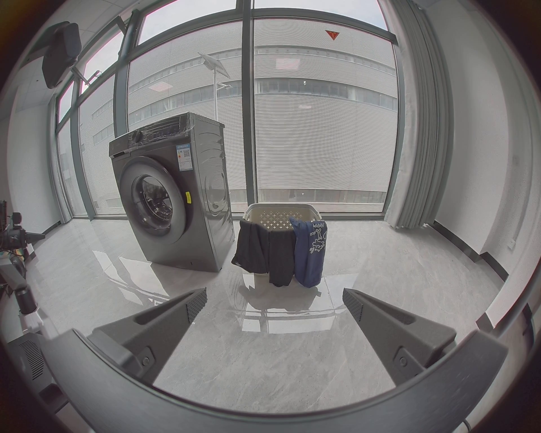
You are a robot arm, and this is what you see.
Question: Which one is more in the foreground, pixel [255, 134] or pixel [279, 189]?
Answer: pixel [255, 134]

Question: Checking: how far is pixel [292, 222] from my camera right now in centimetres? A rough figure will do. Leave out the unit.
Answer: 64

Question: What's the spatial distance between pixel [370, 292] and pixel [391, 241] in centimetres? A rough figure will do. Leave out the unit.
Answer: 67

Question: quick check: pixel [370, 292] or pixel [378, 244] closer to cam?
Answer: pixel [370, 292]

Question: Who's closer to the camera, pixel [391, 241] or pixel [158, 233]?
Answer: pixel [158, 233]

